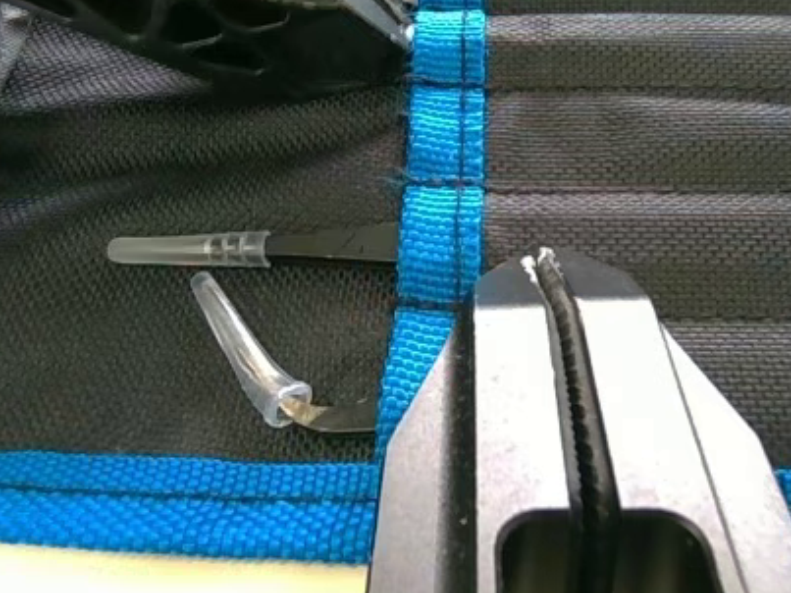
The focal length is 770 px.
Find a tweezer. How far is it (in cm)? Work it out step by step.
Location: (344, 244)
Edges: (108, 251), (397, 242)
Size in the image = sqrt((397 - 108)^2 + (251 - 242)^2) = 289 px
Actual size: about 4.5 cm
Depth = focal length * actual size / size in the image = 770 * 4.5 / 289 = 12.0 cm
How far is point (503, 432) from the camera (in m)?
0.062
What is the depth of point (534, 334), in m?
0.070
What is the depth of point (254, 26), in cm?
11.2
